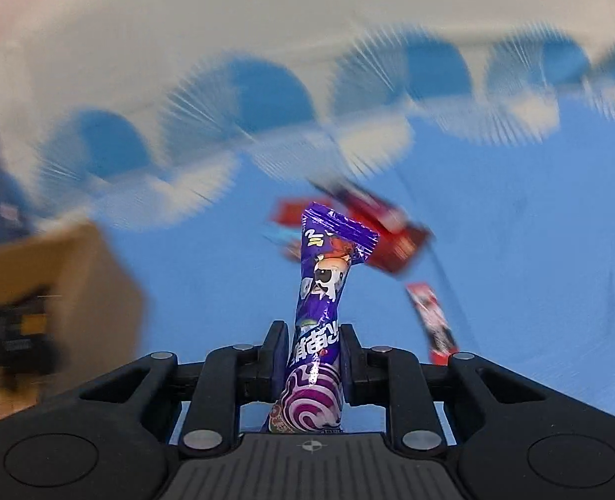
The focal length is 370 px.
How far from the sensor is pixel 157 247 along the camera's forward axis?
494 mm

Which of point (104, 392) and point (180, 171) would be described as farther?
point (180, 171)

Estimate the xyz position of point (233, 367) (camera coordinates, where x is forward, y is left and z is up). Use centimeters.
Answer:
(8.6, 1.8, -2.9)

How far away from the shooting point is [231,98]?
56.9 cm

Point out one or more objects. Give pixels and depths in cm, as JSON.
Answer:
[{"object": "purple candy packet", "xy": [321, 288], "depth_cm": 13.7}]

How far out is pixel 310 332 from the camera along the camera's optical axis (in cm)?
12.6

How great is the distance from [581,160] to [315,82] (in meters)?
0.432

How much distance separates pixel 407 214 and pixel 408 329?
156mm

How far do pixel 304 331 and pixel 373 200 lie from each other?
1.090 feet

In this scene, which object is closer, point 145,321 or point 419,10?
point 145,321

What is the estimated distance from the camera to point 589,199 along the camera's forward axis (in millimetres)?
359

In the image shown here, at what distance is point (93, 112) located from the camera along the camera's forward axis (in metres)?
0.548

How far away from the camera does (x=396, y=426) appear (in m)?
0.061

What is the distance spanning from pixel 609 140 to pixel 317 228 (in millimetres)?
570

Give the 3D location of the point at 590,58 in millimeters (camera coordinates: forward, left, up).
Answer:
(514, -572, 385)

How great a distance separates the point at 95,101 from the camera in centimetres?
53.9

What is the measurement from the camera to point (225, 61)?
21.16 inches

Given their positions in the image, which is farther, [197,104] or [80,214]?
[80,214]
